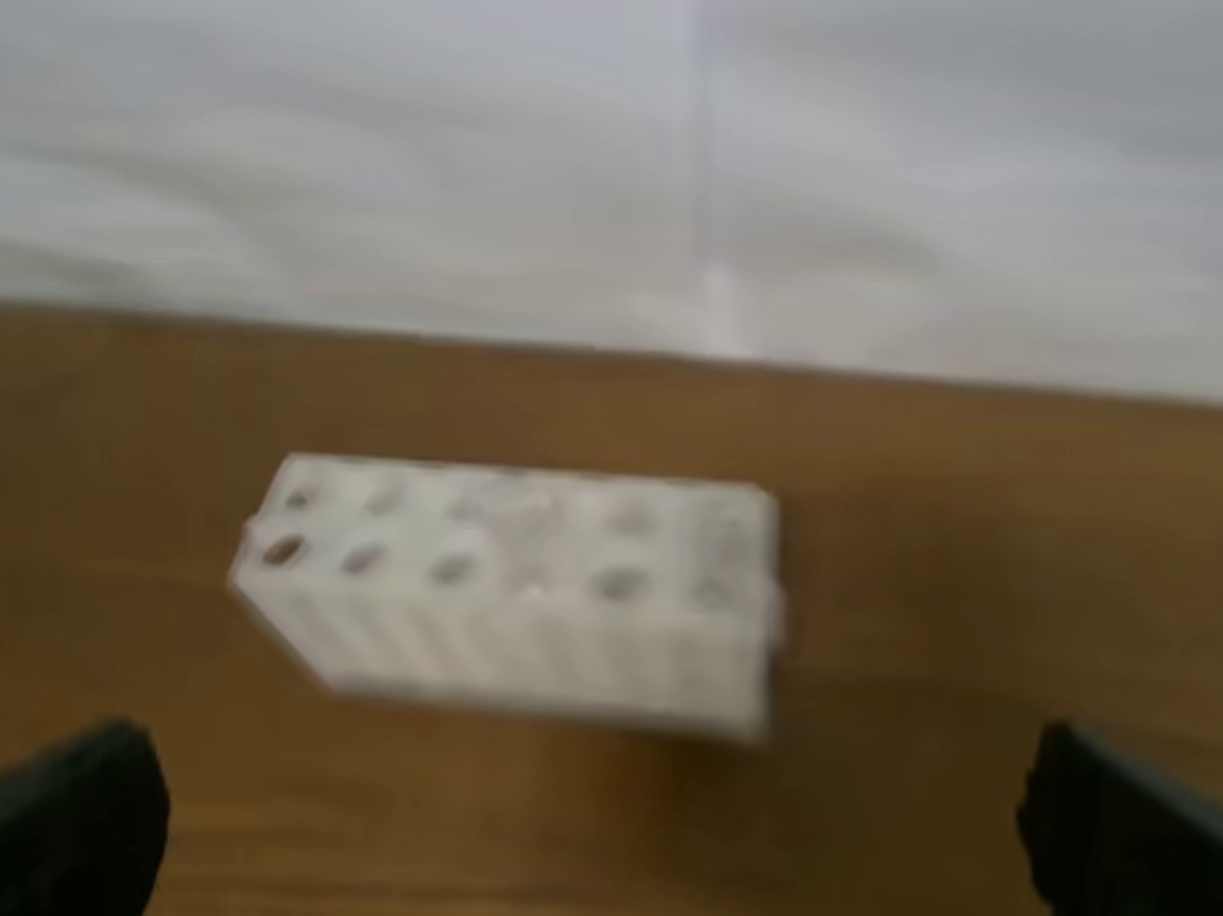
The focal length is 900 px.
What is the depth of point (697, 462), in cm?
42.2
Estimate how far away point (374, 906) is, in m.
0.324
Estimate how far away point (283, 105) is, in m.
0.391
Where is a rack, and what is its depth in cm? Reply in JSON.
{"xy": [514, 604], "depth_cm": 29.2}
